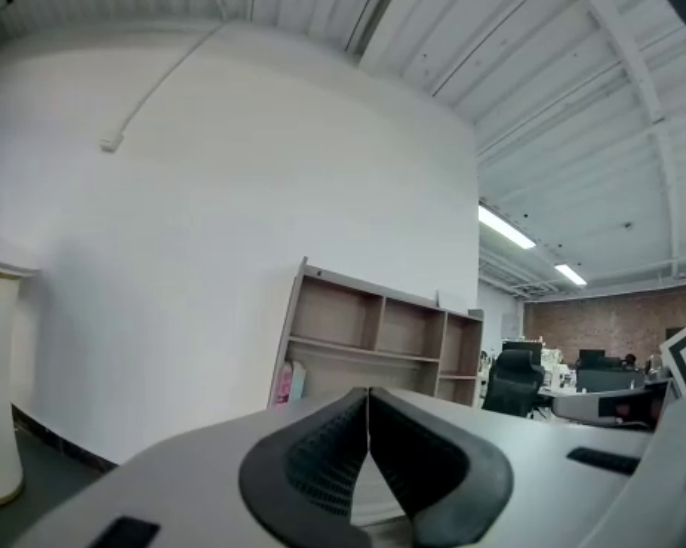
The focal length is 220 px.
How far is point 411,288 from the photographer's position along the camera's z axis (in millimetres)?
1004

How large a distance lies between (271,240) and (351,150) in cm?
60.9

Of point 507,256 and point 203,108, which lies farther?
point 507,256

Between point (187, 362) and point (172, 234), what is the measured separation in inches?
17.99

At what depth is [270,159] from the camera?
35.33 inches

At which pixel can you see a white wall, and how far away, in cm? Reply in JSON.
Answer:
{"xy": [188, 249], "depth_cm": 74.0}

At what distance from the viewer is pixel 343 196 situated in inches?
38.36

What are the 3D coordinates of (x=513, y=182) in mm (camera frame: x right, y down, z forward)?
(1880, -1052, 2007)

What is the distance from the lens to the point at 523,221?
8.395 ft

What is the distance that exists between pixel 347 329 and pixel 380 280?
255mm

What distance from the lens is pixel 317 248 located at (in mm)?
896

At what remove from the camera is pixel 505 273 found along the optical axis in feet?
13.42

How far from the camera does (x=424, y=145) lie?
1227 millimetres

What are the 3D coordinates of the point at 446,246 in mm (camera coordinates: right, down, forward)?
(557, -153, 1127)

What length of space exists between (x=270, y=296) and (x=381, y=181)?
75.4 centimetres

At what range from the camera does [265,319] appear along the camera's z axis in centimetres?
78.5

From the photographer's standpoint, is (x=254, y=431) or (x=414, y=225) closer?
(x=254, y=431)

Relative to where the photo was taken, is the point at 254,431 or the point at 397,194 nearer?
the point at 254,431
